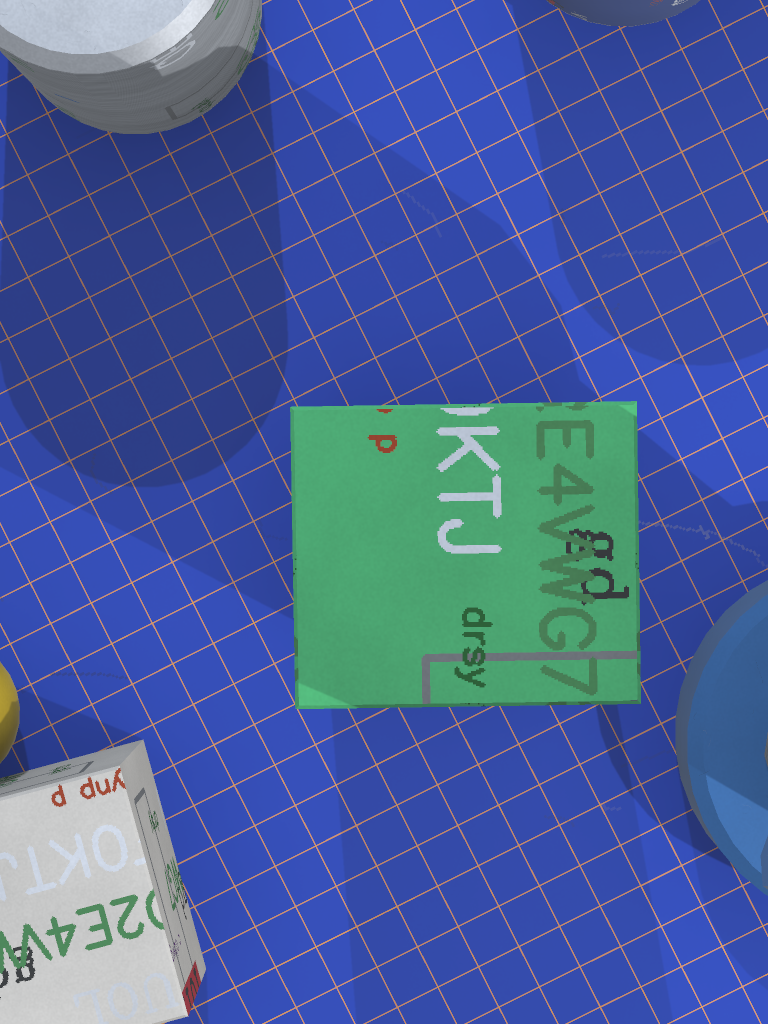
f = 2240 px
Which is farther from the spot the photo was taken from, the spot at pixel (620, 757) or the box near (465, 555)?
the spot at pixel (620, 757)
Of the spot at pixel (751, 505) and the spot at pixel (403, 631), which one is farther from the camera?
the spot at pixel (751, 505)
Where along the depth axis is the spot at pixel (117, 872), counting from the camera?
0.602 m
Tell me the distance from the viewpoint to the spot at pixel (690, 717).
0.627 m
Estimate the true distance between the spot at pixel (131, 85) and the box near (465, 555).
0.180 m
